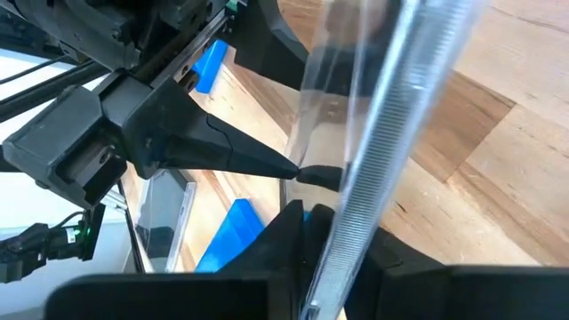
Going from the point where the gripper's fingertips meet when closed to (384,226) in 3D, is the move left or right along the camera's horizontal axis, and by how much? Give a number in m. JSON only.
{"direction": "right", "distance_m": 0.039}

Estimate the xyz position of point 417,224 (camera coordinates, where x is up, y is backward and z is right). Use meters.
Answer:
(-0.030, -0.139, 0.062)

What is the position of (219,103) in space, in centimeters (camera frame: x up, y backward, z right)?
(5.8, -28.4, -6.9)

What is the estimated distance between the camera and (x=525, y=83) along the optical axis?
11.2 centimetres

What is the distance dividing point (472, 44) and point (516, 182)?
6.2 cm

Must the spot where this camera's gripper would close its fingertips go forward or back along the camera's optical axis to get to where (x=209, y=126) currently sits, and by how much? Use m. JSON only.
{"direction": "forward", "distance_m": 0.025}

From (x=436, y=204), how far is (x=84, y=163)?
14.7 centimetres

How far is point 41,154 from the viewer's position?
0.317ft

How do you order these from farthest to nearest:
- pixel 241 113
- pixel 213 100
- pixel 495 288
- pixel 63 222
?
pixel 63 222 → pixel 213 100 → pixel 241 113 → pixel 495 288

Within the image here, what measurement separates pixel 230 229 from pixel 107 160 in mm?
135

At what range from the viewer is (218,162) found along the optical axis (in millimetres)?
145

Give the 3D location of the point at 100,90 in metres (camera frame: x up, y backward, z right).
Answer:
(0.029, -0.114, -0.075)

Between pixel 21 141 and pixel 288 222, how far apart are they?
0.096 m

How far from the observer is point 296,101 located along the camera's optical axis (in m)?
0.205

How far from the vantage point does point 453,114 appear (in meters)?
0.130

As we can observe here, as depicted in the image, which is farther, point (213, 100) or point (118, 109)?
point (213, 100)

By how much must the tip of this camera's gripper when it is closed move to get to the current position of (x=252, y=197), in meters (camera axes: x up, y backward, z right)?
(-0.011, -0.126, -0.040)

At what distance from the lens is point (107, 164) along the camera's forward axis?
0.382 feet

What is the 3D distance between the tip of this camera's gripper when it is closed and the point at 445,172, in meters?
0.066

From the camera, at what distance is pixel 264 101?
0.231 metres

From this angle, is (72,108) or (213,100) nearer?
(72,108)

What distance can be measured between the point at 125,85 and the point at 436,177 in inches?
5.62

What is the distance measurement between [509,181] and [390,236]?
0.075 meters

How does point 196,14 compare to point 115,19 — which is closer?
point 115,19

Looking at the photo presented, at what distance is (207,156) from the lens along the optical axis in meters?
0.143

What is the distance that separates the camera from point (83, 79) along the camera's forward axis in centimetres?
42.5

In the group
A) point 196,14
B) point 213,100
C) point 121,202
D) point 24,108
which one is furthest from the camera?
point 121,202
